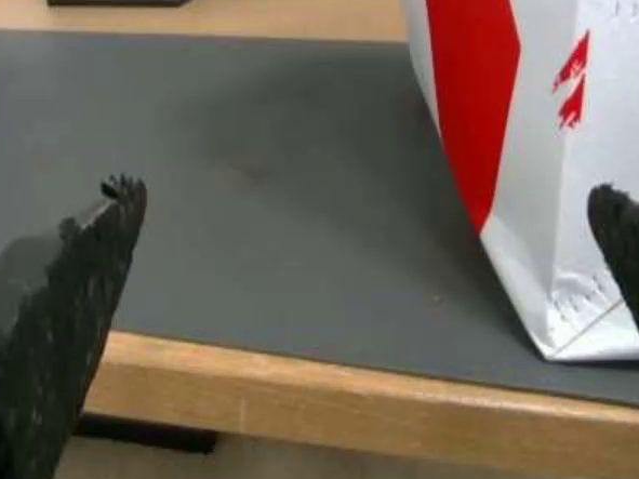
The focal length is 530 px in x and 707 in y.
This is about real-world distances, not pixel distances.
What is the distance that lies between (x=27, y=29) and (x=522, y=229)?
0.634 meters

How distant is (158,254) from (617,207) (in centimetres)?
21.5

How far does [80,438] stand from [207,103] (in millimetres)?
988

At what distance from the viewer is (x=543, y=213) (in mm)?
191

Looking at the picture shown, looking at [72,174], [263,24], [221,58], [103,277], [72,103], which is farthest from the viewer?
[263,24]

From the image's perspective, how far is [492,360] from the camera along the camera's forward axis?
0.691 feet

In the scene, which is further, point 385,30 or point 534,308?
point 385,30

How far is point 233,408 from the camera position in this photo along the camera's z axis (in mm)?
224

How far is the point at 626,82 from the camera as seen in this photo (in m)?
0.171

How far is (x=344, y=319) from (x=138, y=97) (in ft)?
0.938

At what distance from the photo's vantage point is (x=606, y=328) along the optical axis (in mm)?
202

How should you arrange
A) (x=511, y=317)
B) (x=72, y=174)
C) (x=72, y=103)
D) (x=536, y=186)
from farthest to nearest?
(x=72, y=103) > (x=72, y=174) > (x=511, y=317) > (x=536, y=186)

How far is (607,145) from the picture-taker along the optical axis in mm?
178

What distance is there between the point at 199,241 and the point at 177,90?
207 mm

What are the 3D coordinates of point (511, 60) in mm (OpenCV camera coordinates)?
(69, -49, 185)

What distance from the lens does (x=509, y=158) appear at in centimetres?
19.7

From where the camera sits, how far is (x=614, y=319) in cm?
20.0

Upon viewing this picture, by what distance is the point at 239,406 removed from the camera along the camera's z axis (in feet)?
0.729

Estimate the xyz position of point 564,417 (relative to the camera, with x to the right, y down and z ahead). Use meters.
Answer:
(0.092, 0.050, 0.198)

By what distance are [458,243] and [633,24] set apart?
12.1 centimetres

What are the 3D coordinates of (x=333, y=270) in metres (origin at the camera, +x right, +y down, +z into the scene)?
(0.007, 0.011, 0.256)

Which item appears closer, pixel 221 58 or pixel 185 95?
pixel 185 95

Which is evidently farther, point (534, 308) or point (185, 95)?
point (185, 95)
